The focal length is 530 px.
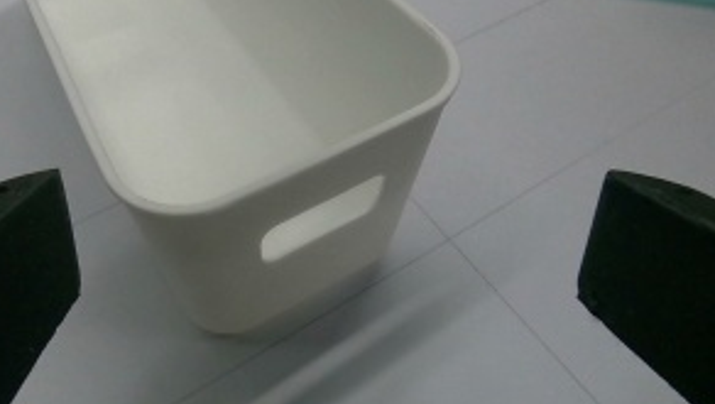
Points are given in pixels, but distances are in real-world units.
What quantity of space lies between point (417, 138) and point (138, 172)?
144 mm

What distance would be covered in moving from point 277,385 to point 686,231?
0.484 feet

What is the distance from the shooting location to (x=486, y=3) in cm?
32.1

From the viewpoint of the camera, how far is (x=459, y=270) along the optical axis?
0.219 metres

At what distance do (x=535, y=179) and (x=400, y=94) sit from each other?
0.334 feet

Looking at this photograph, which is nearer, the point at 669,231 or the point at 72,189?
the point at 669,231

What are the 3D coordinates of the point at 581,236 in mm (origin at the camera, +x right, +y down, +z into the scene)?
(92, 15, 234)

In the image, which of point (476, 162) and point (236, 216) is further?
point (476, 162)

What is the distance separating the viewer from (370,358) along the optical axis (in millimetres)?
194

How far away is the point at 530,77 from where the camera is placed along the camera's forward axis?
28.8cm

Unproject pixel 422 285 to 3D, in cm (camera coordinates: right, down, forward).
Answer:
(2.5, 3.3, 21.4)

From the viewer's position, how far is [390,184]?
0.528 feet

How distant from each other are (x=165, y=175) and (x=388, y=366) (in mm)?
128

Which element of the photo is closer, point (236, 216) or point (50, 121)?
point (236, 216)

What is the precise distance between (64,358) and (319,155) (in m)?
0.135

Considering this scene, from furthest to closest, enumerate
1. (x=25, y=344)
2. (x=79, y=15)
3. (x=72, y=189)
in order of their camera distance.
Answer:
(x=79, y=15)
(x=72, y=189)
(x=25, y=344)

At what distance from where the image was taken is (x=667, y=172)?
257 mm

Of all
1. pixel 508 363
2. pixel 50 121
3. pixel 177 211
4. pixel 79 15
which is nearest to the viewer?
pixel 177 211

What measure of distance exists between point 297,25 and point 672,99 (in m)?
0.192

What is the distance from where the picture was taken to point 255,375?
0.612 ft

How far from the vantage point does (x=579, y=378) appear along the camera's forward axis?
0.197m

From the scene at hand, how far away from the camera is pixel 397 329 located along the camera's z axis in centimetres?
20.2

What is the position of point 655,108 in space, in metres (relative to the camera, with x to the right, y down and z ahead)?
(0.143, -0.045, 0.280)
